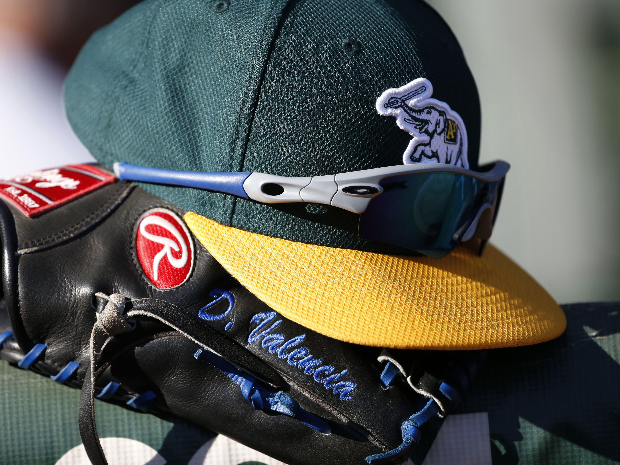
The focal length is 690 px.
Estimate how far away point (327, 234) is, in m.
0.268
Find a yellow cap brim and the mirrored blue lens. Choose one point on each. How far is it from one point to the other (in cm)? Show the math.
Yellow cap brim: at (390, 291), depth ≈ 26.0 cm
Mirrored blue lens: at (426, 211), depth ≈ 26.9 cm
Offset in the image plane ≈ 3.4 cm
Depth offset = 26.9 - 26.0 = 0.9 cm
Distance = √(offset in the image plane² + depth offset²) = √(3.4² + 0.9²) = 3.5 cm
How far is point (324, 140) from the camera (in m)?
0.262
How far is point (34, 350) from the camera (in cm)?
27.2
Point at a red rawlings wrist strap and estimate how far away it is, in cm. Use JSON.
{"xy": [48, 187], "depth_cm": 30.0}
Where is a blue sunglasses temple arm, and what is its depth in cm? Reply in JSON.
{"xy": [184, 178], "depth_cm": 26.7}
